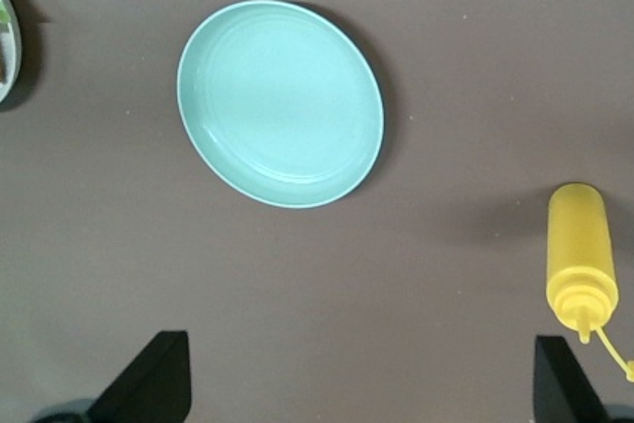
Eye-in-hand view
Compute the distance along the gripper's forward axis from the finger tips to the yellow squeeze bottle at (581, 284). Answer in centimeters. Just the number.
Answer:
20.2
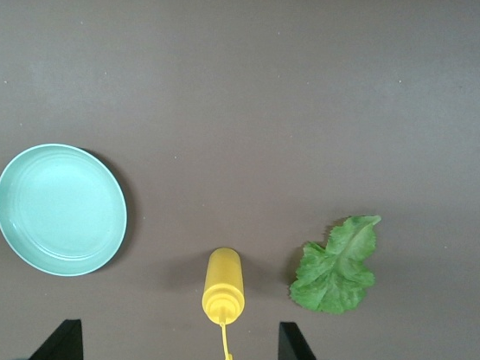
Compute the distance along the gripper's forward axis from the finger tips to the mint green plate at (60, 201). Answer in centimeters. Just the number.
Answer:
34.6
